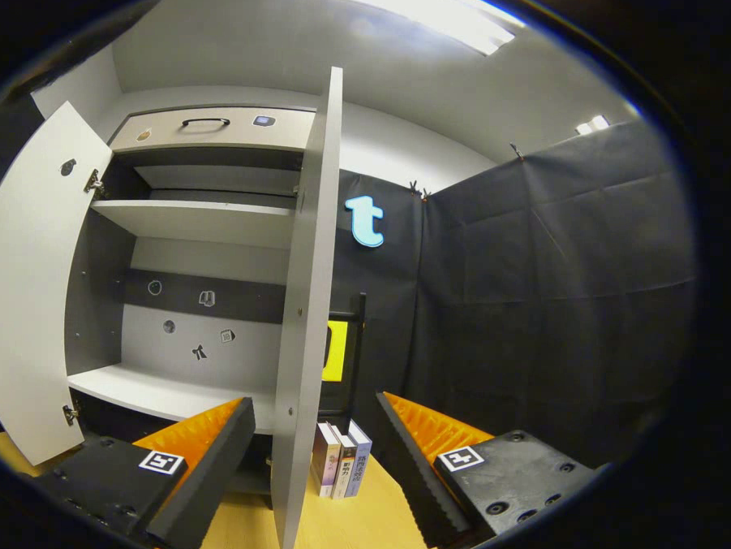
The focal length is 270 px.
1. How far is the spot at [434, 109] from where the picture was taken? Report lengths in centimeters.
The depth is 128.0 centimetres.
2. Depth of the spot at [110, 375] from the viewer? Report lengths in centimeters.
Its depth is about 30.0 centimetres.
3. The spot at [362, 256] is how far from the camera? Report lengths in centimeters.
Looks like 86.7 centimetres.
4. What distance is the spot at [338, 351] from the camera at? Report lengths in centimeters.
The camera is 76.5 centimetres from the spot at [338, 351].
